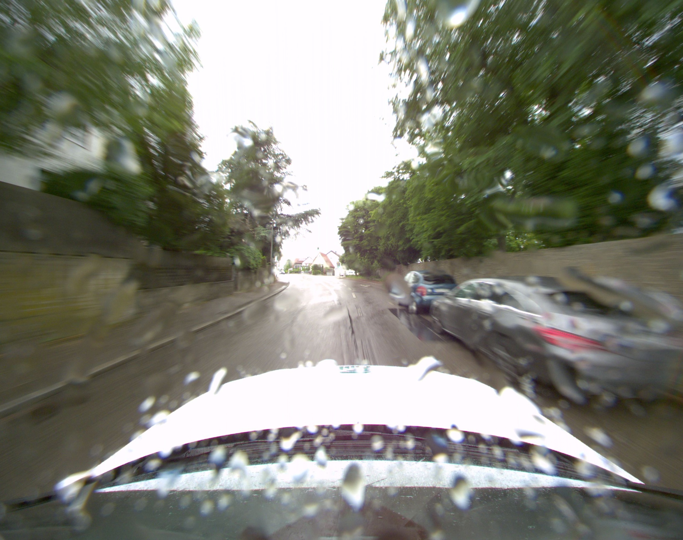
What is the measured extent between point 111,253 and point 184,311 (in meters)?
2.96

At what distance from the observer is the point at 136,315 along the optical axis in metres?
7.30

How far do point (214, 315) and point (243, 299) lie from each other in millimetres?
4541

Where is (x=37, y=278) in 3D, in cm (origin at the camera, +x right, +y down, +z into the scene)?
(-598, 20, 494)

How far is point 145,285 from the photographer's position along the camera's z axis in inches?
306

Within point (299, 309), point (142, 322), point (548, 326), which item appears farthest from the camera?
point (299, 309)

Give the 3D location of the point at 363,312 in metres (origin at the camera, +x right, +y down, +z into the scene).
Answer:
(0.62, 1.58, 9.20)

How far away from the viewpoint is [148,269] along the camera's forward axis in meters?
7.94

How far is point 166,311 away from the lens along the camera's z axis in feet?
28.2

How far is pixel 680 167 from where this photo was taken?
592 centimetres

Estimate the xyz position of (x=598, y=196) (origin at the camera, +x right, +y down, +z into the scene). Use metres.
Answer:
(6.26, -1.76, 6.34)

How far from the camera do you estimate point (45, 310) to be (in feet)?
16.5

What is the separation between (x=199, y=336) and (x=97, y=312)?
2.46m

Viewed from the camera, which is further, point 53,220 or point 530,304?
point 53,220

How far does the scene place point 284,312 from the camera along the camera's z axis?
9.47 metres

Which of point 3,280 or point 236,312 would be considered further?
point 236,312

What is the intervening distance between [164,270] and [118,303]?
220 centimetres

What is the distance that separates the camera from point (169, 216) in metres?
8.64

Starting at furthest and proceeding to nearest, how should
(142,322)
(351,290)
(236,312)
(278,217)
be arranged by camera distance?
(278,217)
(351,290)
(236,312)
(142,322)

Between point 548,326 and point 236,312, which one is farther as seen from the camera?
point 236,312

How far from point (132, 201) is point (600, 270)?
12.2 metres

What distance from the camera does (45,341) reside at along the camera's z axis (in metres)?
4.99

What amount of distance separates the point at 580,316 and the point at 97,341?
27.1 ft
